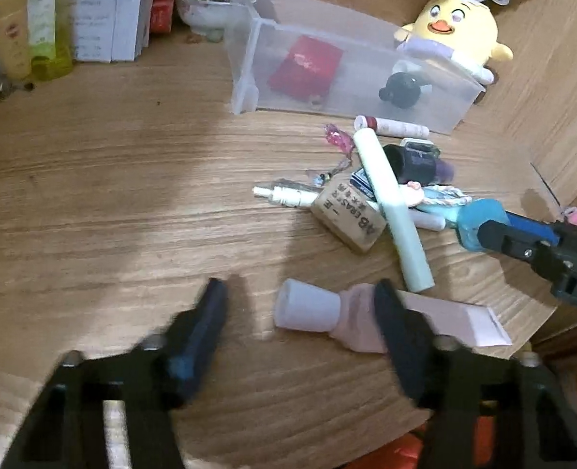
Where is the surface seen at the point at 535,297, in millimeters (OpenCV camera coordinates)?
(203, 58, 179)

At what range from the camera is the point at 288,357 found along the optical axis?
0.122 metres

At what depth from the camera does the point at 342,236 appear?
15.7cm

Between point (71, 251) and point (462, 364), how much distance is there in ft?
0.542

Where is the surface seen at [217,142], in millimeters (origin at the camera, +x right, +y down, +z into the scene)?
(-48, -61, 190)

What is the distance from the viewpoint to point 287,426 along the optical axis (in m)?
0.103

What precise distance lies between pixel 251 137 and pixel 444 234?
155mm

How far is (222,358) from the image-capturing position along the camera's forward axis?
0.376 feet

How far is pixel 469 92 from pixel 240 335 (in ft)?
1.012

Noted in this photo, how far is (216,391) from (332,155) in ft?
0.567

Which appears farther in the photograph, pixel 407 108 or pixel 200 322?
pixel 407 108

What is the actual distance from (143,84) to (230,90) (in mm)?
79

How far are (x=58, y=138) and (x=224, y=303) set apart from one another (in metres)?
0.172

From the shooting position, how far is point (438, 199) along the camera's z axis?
0.614 ft

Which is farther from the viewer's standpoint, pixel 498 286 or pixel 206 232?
pixel 498 286

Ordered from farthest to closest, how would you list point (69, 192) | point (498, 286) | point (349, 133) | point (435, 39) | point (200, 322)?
point (435, 39), point (349, 133), point (498, 286), point (69, 192), point (200, 322)

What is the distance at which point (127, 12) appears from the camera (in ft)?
0.605

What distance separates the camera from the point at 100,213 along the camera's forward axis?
136 mm

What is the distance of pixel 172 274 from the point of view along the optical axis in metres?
0.130

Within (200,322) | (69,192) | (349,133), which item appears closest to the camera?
(200,322)

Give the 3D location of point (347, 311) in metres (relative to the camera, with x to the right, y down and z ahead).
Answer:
(0.026, 0.034, 0.126)

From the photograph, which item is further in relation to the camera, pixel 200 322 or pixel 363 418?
pixel 363 418

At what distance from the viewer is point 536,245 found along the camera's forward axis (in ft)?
0.432
